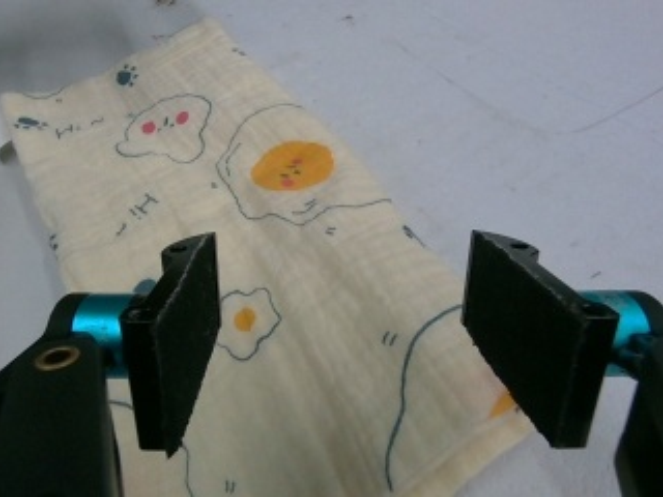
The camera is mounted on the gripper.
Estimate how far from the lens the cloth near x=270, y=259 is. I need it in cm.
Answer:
18.0 cm
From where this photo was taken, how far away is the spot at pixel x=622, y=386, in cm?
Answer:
15.1 cm
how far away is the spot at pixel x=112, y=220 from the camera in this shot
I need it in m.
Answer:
0.206 m
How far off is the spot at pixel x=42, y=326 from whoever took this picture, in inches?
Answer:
7.2 in
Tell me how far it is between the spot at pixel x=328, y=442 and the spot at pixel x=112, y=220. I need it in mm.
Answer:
143 mm
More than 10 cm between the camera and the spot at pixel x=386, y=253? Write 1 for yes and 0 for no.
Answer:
1
